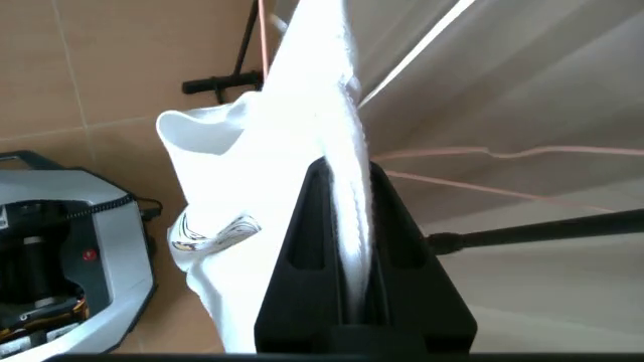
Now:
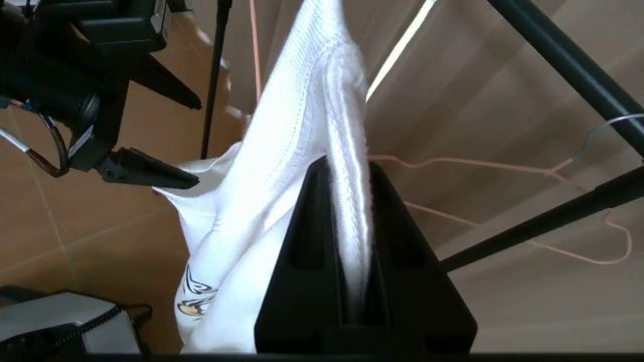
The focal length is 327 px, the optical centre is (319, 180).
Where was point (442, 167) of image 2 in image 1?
[503, 129]
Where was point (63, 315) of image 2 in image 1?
[77, 191]
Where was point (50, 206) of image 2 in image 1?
[77, 82]
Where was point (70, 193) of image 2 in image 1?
[98, 73]
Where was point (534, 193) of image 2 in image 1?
[610, 182]
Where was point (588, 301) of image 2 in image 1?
[624, 312]
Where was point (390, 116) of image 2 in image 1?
[461, 56]
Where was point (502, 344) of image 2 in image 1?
[503, 326]
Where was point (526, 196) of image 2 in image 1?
[598, 184]
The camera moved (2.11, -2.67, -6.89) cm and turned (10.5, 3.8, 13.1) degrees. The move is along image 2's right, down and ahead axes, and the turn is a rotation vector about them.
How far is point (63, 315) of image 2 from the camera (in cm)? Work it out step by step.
Same point in image 1: (77, 191)
Lens distortion: small
With the camera's turn undone = (77, 191) rotated by (-10.5, -3.8, -13.1) degrees = (48, 317)
Shift in x = 48 − 63 = -15 px
Pixels from centre = 48 − 319 = -271 px
Depth = (focal length × move right − pixels from centre × move ahead) / shift = (327 × 2.11 − (-271) × (-6.89)) / (-15) = (689.97 − 1867.19) / (-15) = -1177.22 / (-15) = 78.5 cm
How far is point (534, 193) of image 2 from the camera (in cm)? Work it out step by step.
Same point in image 1: (610, 182)
Lens distortion: too large to triangulate
Depth ≈ 59.8 cm
